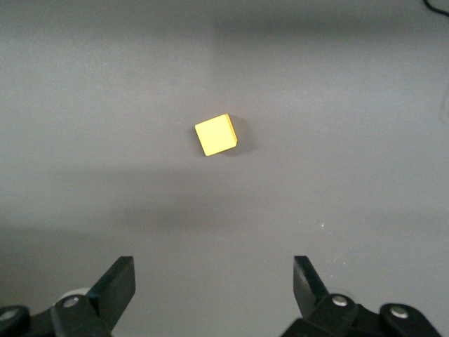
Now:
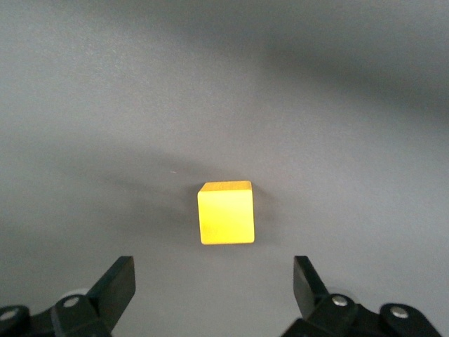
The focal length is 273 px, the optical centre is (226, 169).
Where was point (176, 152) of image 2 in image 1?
[176, 109]
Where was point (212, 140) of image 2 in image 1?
[196, 95]
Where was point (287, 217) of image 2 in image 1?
[258, 130]
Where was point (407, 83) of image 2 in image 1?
[308, 18]
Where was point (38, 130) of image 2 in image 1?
[89, 123]
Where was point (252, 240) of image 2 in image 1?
[234, 145]
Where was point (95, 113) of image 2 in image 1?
[119, 101]
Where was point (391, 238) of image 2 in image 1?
[328, 123]
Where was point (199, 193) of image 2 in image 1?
[195, 126]
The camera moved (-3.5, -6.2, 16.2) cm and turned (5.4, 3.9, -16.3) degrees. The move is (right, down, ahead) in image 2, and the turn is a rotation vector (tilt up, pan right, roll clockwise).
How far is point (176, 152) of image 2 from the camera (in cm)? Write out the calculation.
Match in image 1: (176, 109)
Lens distortion: small
Without the rotation = (176, 109) rotated by (-5.4, -3.9, 16.3) degrees = (173, 121)
Parallax in y = 121 - 152 = -31 px
Pixels from centre = 121 - 169 = -48 px
Depth = (focal length * move down - pixels from centre * move ahead) / parallax = (273 * (-6.2) - (-48) * 16.2) / (-31) = (-1692.6 - (-777.6)) / (-31) = -915 / (-31) = 29.5 cm
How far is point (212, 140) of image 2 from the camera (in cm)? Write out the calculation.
Match in image 1: (196, 95)
Lens distortion: small
Without the rotation = (196, 95) rotated by (-5.4, -3.9, 16.3) degrees = (196, 113)
Parallax in y = 113 - 140 = -27 px
Pixels from centre = 113 - 169 = -56 px
Depth = (focal length * move down - pixels from centre * move ahead) / parallax = (273 * (-6.2) - (-56) * 16.2) / (-27) = (-1692.6 - (-907.2)) / (-27) = -785.4 / (-27) = 29.1 cm
